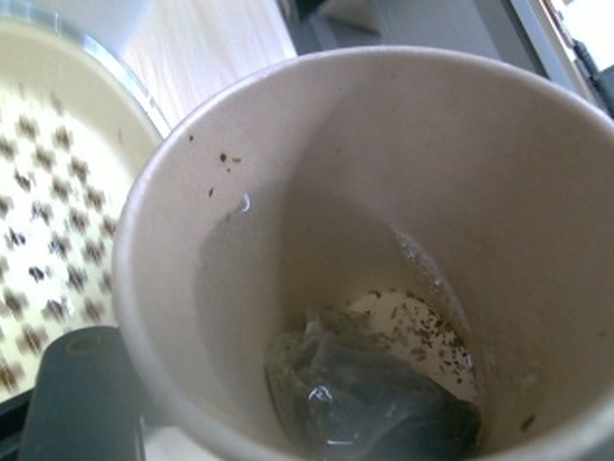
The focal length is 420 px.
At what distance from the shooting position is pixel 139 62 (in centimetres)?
32.1

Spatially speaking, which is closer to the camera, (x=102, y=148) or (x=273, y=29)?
(x=102, y=148)

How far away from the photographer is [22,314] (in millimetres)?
131

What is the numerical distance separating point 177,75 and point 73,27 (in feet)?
0.658

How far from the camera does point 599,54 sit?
1279mm

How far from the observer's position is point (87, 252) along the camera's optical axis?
0.491 ft

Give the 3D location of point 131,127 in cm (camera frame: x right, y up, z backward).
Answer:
(-6.6, 3.9, -15.9)

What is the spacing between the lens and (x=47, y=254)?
0.141 meters

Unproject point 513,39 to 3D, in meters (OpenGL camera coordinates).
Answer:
(0.640, 0.593, -1.259)

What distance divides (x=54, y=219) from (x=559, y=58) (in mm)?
1381

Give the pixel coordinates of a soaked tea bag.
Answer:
(369, 394)

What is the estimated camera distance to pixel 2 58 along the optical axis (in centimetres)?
14.4

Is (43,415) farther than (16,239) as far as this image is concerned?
No

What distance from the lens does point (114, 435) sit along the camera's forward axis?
0.052m

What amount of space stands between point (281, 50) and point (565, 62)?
107.6cm

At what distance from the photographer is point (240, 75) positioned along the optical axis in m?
0.389

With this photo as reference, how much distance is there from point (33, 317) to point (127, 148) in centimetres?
6.8

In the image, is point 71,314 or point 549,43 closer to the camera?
point 71,314
